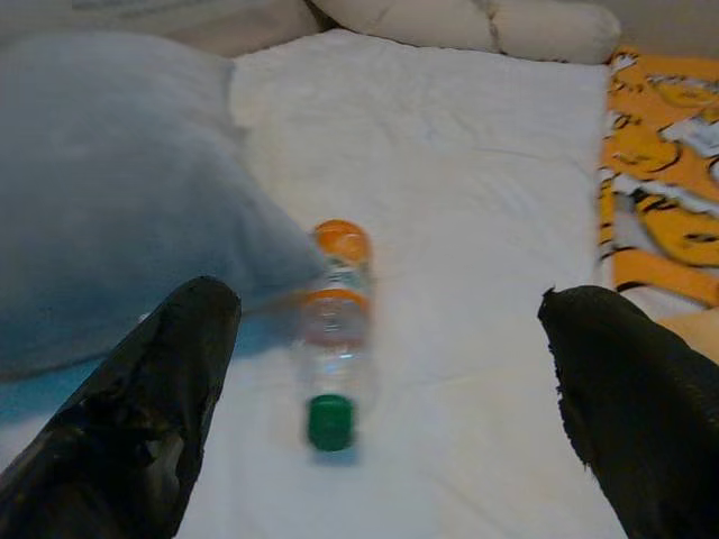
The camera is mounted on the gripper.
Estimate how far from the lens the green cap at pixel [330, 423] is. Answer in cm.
Roughly 26.2 cm
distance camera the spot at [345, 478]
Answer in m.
Roughly 0.277 m
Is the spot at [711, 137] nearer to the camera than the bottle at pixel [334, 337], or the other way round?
The bottle at pixel [334, 337]
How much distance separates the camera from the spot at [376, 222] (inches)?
Roughly 19.1 in
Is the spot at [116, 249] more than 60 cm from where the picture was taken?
No
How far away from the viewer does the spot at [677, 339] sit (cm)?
Roughly 7.4 cm
